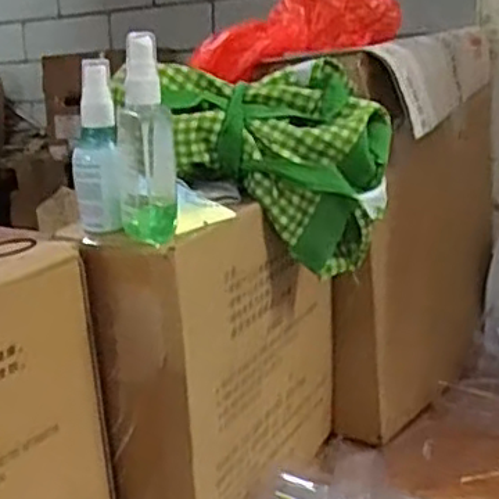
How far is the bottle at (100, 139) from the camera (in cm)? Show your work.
Opposite edges: (88, 58), (99, 235)
Real size ≈ 12.4 cm
Size in pixels = √((99 − 88)² + (235 − 58)²) = 177 px
Focal length ≈ 800 px
Depth = focal length × real size / size in pixels = 800 × 12.4 / 177 = 56.0 cm
